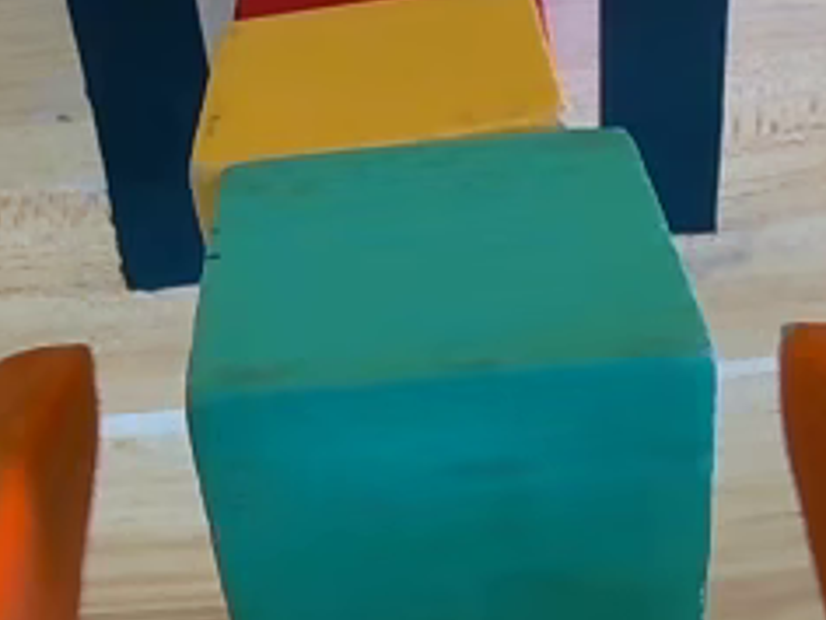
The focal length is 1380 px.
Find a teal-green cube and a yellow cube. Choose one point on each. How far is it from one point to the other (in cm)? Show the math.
Teal-green cube: pixel (449, 355), depth ~ 10.9 cm
Yellow cube: pixel (435, 64), depth ~ 15.2 cm
Gap in the image plane ~ 3.1 cm
Depth gap = 15.2 - 10.9 = 4.3 cm
Distance = sqrt(gap in the image plane**2 + depth gap**2) = sqrt(3.1**2 + 4.3**2) = 5.3 cm
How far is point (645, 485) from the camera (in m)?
0.111
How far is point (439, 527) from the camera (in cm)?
11.3
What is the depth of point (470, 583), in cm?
11.5
